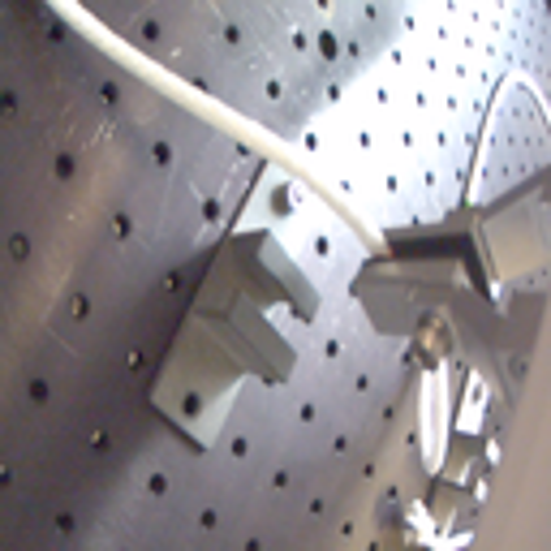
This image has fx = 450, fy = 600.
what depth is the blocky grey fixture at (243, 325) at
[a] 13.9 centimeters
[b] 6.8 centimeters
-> a
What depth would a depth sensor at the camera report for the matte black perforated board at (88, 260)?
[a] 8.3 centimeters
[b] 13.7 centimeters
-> b
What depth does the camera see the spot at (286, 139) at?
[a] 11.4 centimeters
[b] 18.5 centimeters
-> b
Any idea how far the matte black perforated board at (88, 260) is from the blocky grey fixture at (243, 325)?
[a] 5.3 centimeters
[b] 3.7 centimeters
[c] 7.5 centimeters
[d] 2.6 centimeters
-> a
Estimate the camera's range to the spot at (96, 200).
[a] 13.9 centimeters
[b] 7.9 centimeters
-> a
